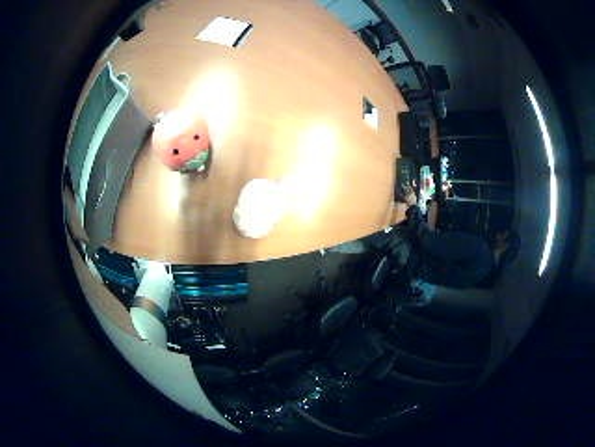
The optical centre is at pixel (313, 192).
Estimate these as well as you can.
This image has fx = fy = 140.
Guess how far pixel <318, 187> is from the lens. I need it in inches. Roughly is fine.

I'd say 20 inches.

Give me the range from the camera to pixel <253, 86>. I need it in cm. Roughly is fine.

Its depth is about 32 centimeters.

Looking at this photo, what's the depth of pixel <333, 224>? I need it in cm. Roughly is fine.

The camera is 56 centimeters from pixel <333, 224>.

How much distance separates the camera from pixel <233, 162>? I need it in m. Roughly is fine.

It's about 0.32 meters away.

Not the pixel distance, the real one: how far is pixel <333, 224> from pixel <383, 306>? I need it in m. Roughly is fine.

1.86 meters or so.

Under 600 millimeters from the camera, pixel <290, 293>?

No.

